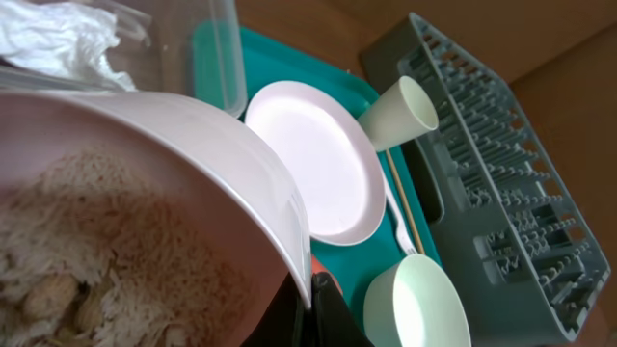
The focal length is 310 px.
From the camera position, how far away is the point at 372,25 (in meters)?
0.64

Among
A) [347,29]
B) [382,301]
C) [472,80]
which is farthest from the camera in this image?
[472,80]

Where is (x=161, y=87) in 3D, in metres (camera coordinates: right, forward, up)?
(-0.125, 0.263, 0.074)

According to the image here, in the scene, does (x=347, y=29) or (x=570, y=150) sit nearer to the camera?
(x=347, y=29)

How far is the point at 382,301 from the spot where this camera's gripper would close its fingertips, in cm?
20.4

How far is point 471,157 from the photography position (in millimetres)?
412

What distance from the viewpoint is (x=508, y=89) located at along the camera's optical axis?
2.578 feet

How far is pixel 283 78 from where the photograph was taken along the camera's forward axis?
0.38 meters

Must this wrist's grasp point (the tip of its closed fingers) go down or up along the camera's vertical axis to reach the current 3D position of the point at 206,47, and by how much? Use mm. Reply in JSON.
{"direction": "up", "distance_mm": 123}

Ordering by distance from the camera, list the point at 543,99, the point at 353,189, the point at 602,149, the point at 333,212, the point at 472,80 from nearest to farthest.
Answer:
the point at 333,212 < the point at 353,189 < the point at 472,80 < the point at 602,149 < the point at 543,99

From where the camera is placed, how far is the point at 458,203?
0.42 metres

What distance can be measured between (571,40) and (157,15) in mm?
1090

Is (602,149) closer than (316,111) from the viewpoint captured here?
No

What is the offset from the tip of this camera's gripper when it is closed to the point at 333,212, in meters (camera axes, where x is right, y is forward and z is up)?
(0.026, 0.230, -0.005)

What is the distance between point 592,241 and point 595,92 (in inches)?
19.66

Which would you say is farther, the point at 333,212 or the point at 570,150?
the point at 570,150

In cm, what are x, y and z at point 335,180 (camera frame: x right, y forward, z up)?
(3.0, 34.9, -0.6)

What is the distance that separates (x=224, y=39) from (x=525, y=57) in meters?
1.02

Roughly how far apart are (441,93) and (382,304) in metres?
0.31

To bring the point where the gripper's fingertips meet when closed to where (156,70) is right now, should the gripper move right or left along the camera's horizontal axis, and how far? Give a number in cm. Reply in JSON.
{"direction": "left", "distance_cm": 13.0}

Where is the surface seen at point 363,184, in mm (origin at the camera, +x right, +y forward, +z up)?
(65, 376, -11)

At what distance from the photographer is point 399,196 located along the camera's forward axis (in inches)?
16.87

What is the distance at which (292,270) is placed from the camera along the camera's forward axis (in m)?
0.07

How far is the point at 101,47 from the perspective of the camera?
0.779ft

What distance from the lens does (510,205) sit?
0.60 m

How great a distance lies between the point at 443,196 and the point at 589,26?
2.713 feet

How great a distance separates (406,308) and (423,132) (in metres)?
0.20
